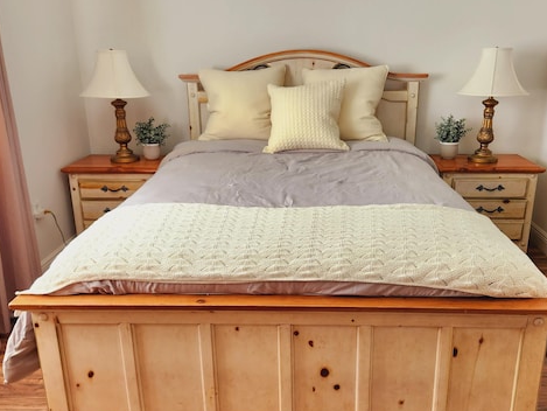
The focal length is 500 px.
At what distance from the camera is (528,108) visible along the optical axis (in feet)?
10.7

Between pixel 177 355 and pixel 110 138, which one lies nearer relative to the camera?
pixel 177 355

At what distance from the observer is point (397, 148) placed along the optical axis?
274 cm

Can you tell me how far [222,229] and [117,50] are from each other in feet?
6.13

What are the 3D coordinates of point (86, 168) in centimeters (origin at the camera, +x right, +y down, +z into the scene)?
(-109, -22, 302)

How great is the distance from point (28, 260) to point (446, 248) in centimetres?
191

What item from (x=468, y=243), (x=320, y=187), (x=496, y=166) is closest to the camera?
(x=468, y=243)

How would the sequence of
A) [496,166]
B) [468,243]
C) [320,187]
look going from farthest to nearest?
1. [496,166]
2. [320,187]
3. [468,243]

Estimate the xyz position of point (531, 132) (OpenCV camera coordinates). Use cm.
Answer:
(174, -49, 330)

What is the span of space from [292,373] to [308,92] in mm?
1726

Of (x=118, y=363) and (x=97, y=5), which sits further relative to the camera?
(x=97, y=5)

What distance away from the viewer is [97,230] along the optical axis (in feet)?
5.51

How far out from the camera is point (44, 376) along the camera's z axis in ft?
5.04

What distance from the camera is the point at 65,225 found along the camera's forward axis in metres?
3.20

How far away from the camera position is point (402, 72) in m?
3.21

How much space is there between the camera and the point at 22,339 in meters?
1.53

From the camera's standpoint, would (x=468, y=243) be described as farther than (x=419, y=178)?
No

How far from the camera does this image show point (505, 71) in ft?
9.33

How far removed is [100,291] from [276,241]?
521mm

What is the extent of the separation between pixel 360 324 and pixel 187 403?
0.59 meters

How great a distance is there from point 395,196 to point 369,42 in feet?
5.42

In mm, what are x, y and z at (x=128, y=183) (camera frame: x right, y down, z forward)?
(-855, -129, 3044)

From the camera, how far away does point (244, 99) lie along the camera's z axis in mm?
2968
